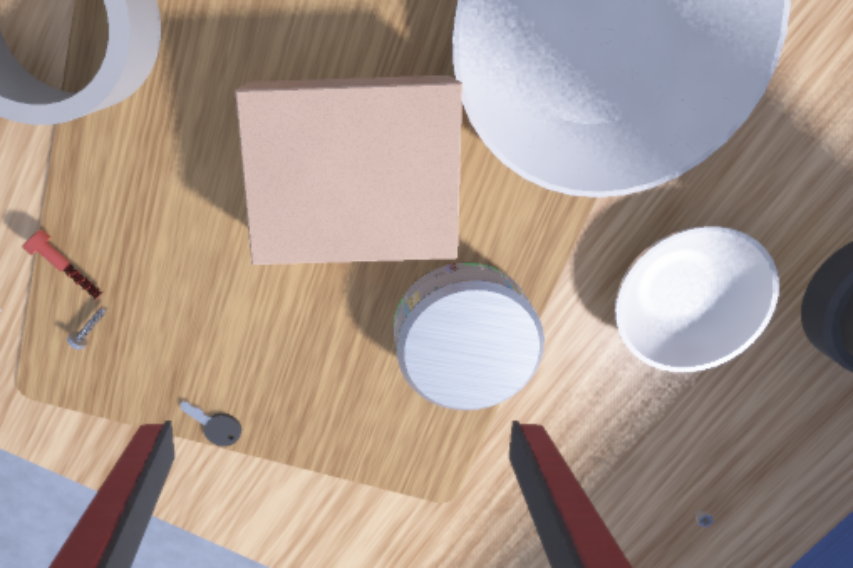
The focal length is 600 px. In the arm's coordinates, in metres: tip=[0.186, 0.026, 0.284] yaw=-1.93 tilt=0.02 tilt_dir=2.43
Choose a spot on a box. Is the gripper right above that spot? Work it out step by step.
Box: at (351, 168)
Spot straight below the gripper: (346, 173)
Error right in the image ≈ 0.002 m
Error up in the image ≈ 0.003 m
Image right, in the arm's axes = (cos(yaw), sin(yaw)) = (cos(-1.93), sin(-1.93)) = (-0.352, -0.936)
Image up, in the arm's axes = (-sin(yaw), cos(yaw)) = (0.936, -0.352)
Move = error right × image right + error up × image up = 0.002 × (-0.352, -0.936) + 0.003 × (0.936, -0.352) = (0.002, -0.003) m
Target = tip + move = (0.186, 0.026) + (0.002, -0.003) = (0.188, 0.023) m
Length of the move = √(0.002² + (-0.003)²) = 0.004 m
Lined up (within 0.02 m)? 0.004 < 0.02, so yes
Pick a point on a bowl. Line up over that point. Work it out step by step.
Bowl: at (696, 299)
Spot straight below the gripper: (346, 173)
Error right in the image ≈ 0.214 m
Error up in the image ≈ -0.087 m
Image right, in the arm's axes = (cos(yaw), sin(yaw)) = (cos(-1.93), sin(-1.93)) = (-0.352, -0.936)
Image up, in the arm's axes = (-sin(yaw), cos(yaw)) = (0.936, -0.352)
Move = error right × image right + error up × image up = 0.214 × (-0.352, -0.936) + (-0.087) × (0.936, -0.352) = (-0.157, -0.170) m
Target = tip + move = (0.186, 0.026) + (-0.157, -0.170) = (0.029, -0.144) m
Length of the move = √((-0.157)² + (-0.170)²) = 0.231 m
Lined up before moving (within 0.02 m)? 0.231 ≥ 0.02, so no
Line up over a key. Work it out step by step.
Key: at (215, 424)
Spot straight below the gripper: (346, 173)
Error right in the image ≈ -0.086 m
Error up in the image ≈ -0.180 m
Image right, in the arm's axes = (cos(yaw), sin(yaw)) = (cos(-1.93), sin(-1.93)) = (-0.352, -0.936)
Image up, in the arm's axes = (-sin(yaw), cos(yaw)) = (0.936, -0.352)
Move = error right × image right + error up × image up = -0.086 × (-0.352, -0.936) + (-0.180) × (0.936, -0.352) = (-0.138, 0.144) m
Target = tip + move = (0.186, 0.026) + (-0.138, 0.144) = (0.048, 0.170) m
Length of the move = √((-0.138)² + 0.144²) = 0.199 m
Lined up before moving (within 0.02 m)? 0.199 ≥ 0.02, so no
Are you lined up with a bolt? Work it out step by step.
Bolt: at (59, 260)
Spot straight below the gripper: (346, 173)
Error right in the image ≈ -0.167 m
Error up in the image ≈ -0.061 m
Image right, in the arm's axes = (cos(yaw), sin(yaw)) = (cos(-1.93), sin(-1.93)) = (-0.352, -0.936)
Image up, in the arm's axes = (-sin(yaw), cos(yaw)) = (0.936, -0.352)
Move = error right × image right + error up × image up = -0.167 × (-0.352, -0.936) + (-0.061) × (0.936, -0.352) = (0.002, 0.178) m
Target = tip + move = (0.186, 0.026) + (0.002, 0.178) = (0.188, 0.204) m
Length of the move = √(0.002² + 0.178²) = 0.178 m
Lined up (within 0.02 m)? 0.178 ≥ 0.02, so no
